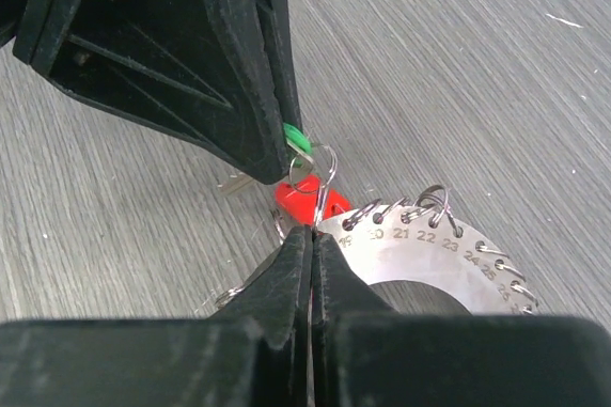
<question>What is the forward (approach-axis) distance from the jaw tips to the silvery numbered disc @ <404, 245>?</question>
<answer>1.0 centimeters forward.</answer>
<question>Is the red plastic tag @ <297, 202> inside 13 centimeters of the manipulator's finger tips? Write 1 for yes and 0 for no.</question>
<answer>1</answer>
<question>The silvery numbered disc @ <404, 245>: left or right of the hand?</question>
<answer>Hmm, right.</answer>
